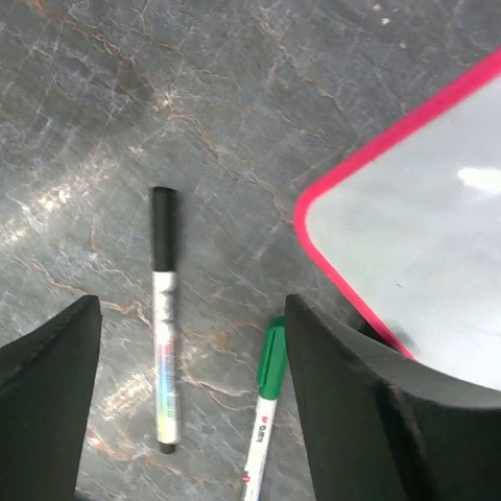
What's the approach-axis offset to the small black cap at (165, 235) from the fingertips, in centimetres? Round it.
Approximately 7 cm
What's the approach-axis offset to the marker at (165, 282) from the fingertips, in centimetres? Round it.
Approximately 5 cm
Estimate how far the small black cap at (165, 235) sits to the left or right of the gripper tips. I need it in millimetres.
Left by 16 mm
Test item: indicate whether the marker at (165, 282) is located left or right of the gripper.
Left
